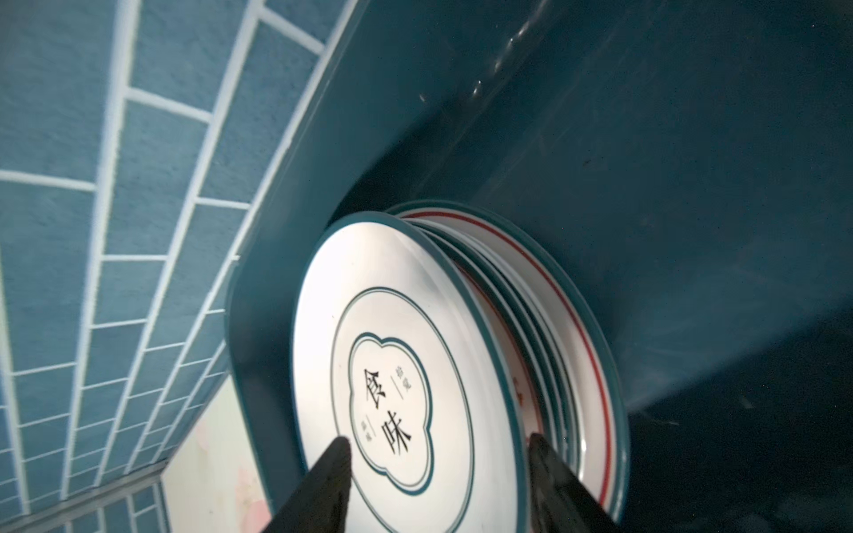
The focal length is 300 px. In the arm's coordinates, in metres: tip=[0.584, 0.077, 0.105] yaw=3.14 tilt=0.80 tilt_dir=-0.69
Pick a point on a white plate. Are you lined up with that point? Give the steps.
White plate: at (401, 374)
Going straight down, the gripper lands at: (464, 425)
Offset right in the image ≈ -0.043 m
Offset up in the image ≈ 0.007 m
Image right, in the arm's axes = (cos(yaw), sin(yaw)) = (cos(3.14), sin(3.14)) = (-1.000, 0.002)
Image up, in the arm's axes = (-sin(yaw), cos(yaw)) = (-0.002, -1.000)
Move = offset right × image right + offset up × image up = -0.043 × (-1.000, 0.002) + 0.007 × (-0.002, -1.000) = (0.043, -0.007) m
Target = tip + move = (0.584, 0.077) + (0.043, -0.007) = (0.627, 0.070) m
Length of the move = √(0.043² + (-0.007)²) = 0.044 m
Lined up (within 0.02 m)? 0.044 ≥ 0.02, so no
